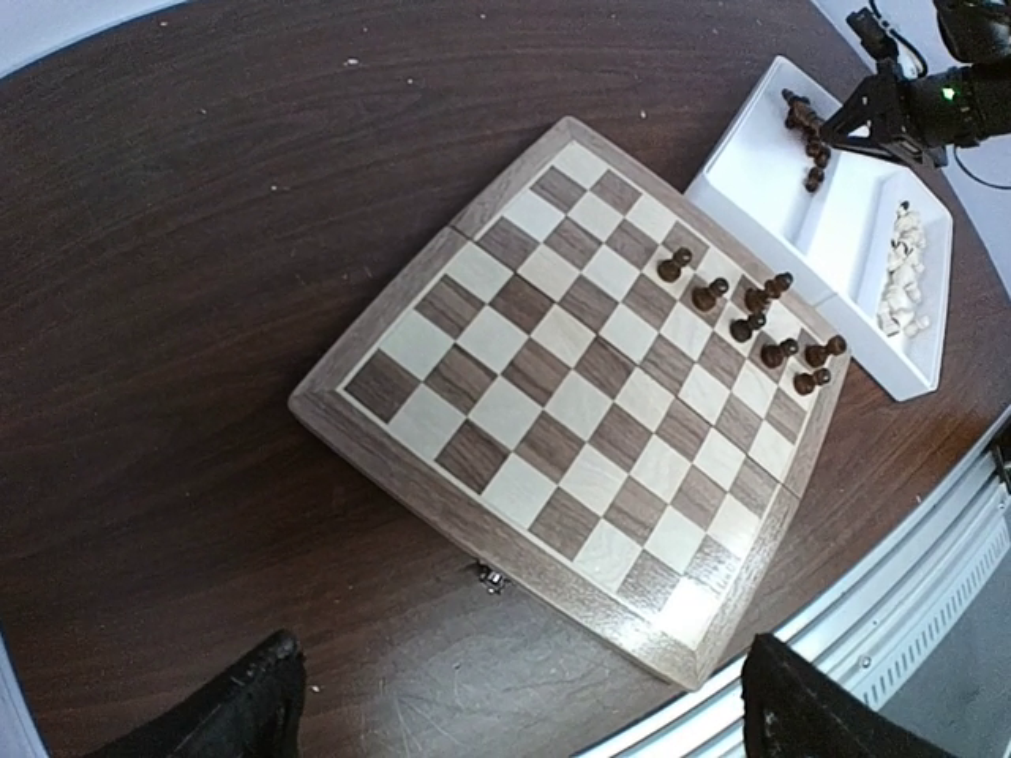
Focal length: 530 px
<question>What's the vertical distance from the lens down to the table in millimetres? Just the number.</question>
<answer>299</answer>
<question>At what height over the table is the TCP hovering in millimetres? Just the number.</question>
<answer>198</answer>
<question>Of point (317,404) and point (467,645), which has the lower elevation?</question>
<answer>point (467,645)</answer>
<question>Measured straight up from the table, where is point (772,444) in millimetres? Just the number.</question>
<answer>25</answer>
